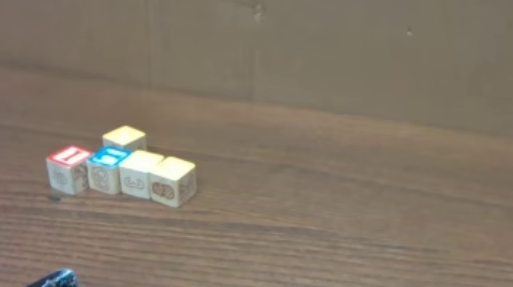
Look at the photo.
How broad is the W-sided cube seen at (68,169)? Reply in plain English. It's about 1.4 inches across.
